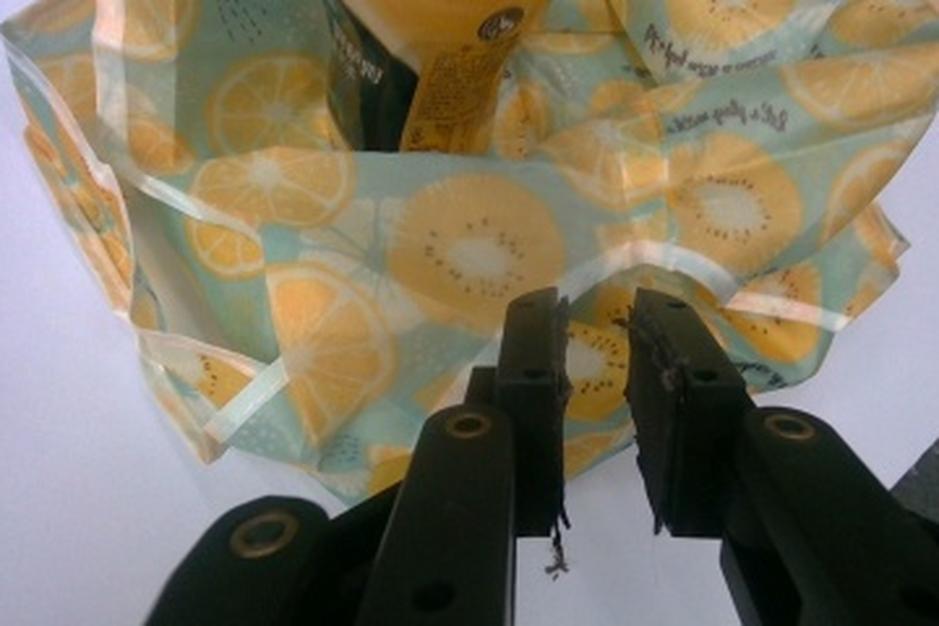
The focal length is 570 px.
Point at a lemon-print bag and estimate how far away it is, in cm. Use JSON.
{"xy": [311, 267], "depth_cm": 14.3}
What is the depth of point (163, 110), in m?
0.17
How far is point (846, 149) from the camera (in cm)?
17.3
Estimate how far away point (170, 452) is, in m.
0.19
